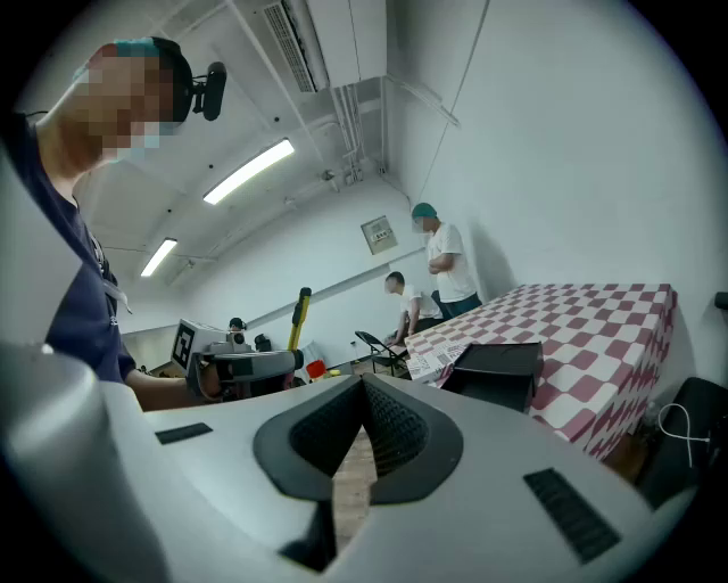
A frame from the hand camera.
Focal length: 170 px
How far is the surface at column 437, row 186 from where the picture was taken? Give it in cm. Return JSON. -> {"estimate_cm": 169.1}
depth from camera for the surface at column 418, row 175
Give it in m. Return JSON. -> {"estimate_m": 1.981}
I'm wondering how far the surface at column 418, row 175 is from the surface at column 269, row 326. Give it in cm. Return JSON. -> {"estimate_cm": 353.9}
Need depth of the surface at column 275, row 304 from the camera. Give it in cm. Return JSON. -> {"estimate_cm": 300.2}
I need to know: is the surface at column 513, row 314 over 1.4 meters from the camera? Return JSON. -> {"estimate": false}
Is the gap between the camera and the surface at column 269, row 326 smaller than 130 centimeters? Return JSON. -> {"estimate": false}
